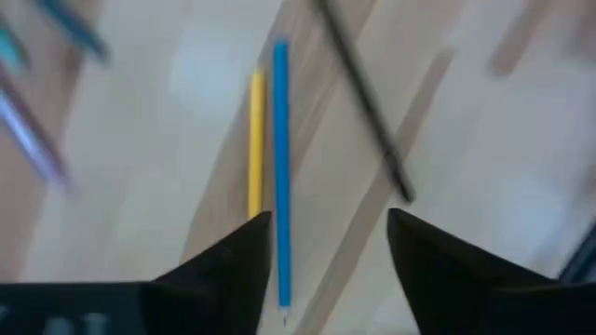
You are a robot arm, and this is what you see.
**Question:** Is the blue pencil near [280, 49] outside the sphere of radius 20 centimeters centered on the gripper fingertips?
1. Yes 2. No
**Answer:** 2.

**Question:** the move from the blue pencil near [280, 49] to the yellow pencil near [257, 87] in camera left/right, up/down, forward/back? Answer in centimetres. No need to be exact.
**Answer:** Left by 1 centimeter; down by 2 centimeters; forward by 0 centimeters

